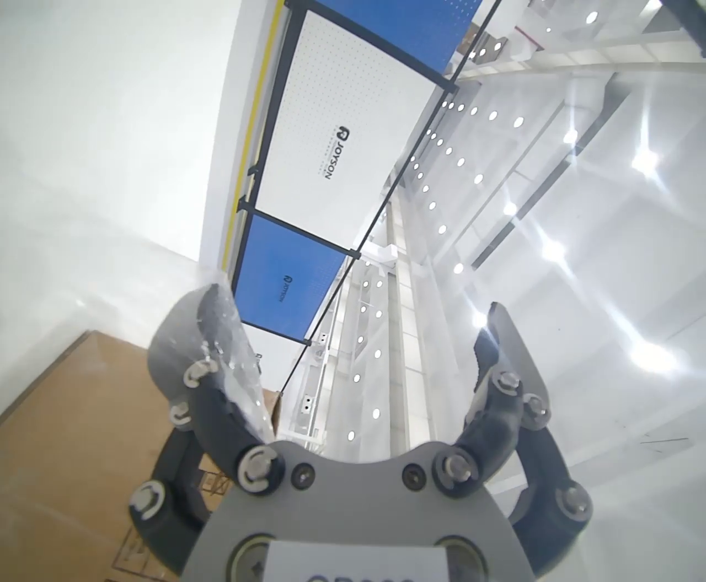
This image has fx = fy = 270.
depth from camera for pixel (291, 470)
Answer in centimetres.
6.3 cm

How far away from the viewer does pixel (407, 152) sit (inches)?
82.5 in

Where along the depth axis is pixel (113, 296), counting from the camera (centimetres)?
21.6 cm

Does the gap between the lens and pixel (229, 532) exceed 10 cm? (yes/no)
no

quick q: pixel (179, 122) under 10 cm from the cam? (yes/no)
no

